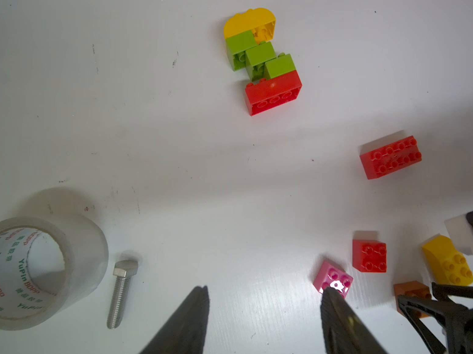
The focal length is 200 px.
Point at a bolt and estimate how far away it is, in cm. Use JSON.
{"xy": [126, 267], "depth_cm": 22.1}
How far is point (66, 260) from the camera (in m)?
0.190
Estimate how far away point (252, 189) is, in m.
0.253
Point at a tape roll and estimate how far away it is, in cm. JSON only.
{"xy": [29, 291], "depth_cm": 21.8}
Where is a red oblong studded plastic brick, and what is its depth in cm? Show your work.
Pixel: (395, 156)
Edge pixels: (364, 168), (418, 148)
Apparent size = √((418 − 364)² + (168 − 148)²) = 58 px
True size ≈ 6.9 cm
Depth = focal length × true size / apparent size = 200 × 6.9 / 58 = 23.8 cm
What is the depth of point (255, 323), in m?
0.241
